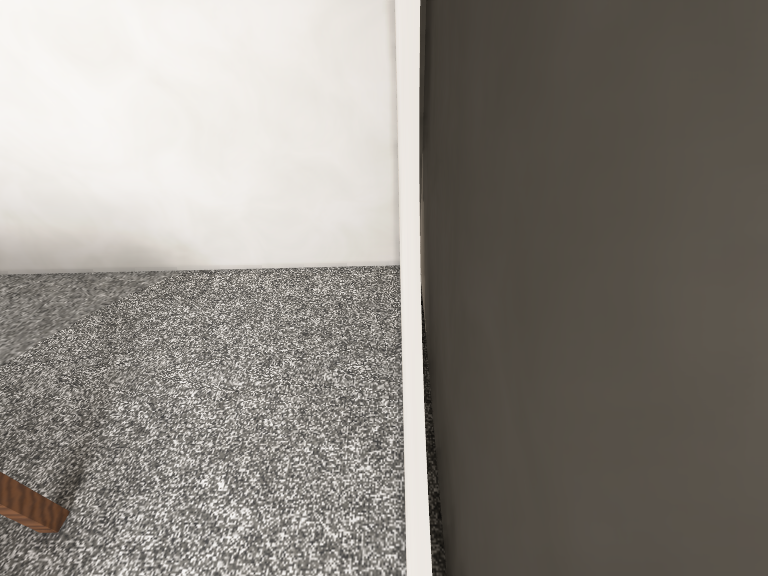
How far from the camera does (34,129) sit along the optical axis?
1893mm

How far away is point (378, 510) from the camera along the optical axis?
1346 mm

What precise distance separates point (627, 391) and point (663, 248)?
8.6 cm

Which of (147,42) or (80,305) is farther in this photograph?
(80,305)

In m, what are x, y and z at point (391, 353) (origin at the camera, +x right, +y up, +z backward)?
(0.038, -0.336, -1.885)

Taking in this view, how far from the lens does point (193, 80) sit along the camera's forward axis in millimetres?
1729

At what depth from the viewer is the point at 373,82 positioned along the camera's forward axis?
1719 mm

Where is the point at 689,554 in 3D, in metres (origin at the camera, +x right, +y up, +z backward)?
(0.141, -0.123, -0.170)

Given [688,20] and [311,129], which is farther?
[311,129]

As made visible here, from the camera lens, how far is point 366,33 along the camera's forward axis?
62.76 inches

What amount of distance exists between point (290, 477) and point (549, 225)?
1475 millimetres

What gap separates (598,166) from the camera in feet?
0.789

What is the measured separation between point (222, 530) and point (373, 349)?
37.93 inches

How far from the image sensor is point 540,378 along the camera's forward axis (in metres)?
0.349

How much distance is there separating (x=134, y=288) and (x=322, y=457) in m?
1.758

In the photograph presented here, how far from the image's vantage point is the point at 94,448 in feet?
5.164

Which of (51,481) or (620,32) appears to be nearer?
(620,32)

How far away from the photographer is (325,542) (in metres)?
1.279

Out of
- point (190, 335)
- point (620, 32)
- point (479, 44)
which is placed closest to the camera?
point (620, 32)

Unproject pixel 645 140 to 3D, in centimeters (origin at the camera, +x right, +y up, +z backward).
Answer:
(13.8, 7.8, -19.4)

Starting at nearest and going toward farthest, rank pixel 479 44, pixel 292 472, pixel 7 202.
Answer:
pixel 479 44 → pixel 292 472 → pixel 7 202

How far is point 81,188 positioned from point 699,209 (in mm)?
2755

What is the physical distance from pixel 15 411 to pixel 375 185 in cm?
207.1
